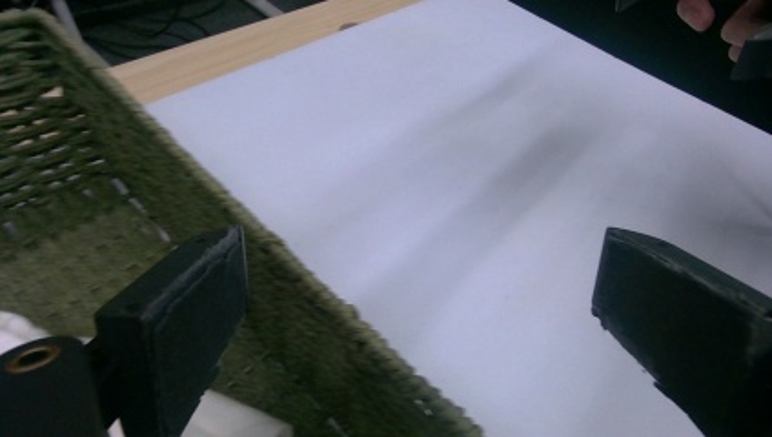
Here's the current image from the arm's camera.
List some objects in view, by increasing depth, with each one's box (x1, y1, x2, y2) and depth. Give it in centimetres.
green woven basket: [0, 11, 481, 437]; 27.3 cm
white paper sheet: [147, 0, 772, 437]; 36.1 cm

